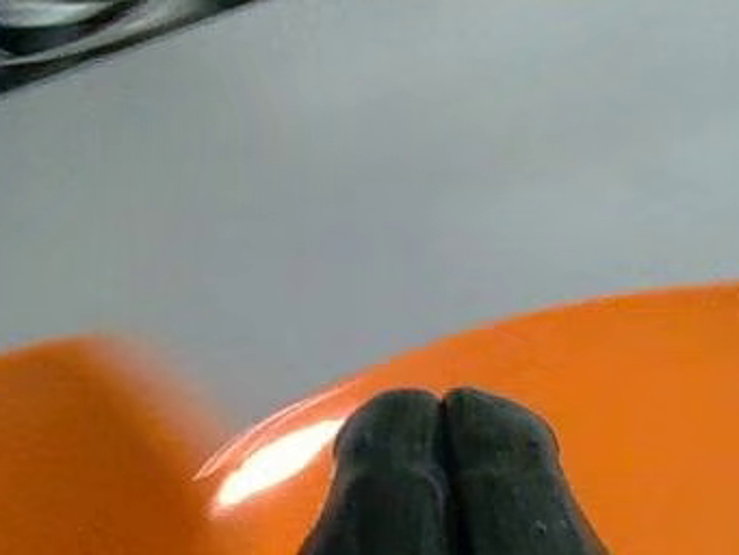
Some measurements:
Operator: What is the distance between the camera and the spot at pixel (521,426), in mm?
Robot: about 89 millimeters
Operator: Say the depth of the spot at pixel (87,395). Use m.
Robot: about 0.226 meters
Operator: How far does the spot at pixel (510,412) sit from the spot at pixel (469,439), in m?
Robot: about 0.008 meters
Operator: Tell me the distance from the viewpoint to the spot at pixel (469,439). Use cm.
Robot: about 8.6 centimeters
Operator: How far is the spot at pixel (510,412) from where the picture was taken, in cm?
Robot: about 9.3 centimeters
